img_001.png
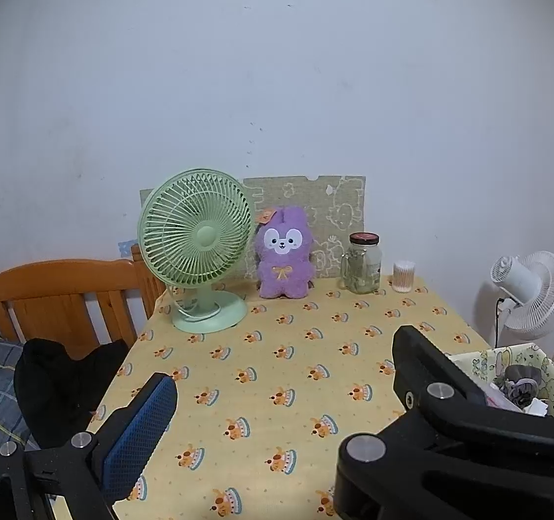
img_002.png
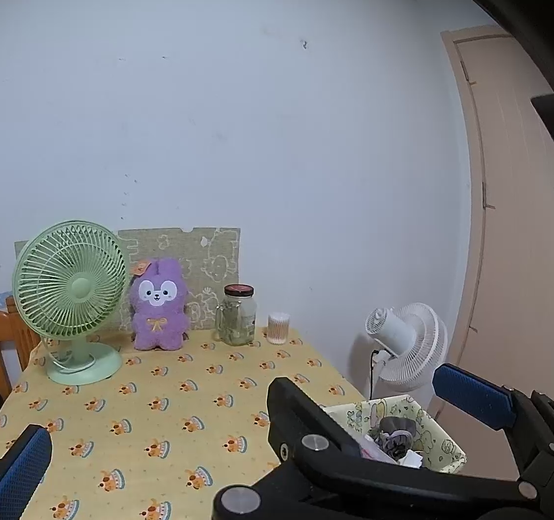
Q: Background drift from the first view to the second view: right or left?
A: left
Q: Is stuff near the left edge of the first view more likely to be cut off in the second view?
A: yes
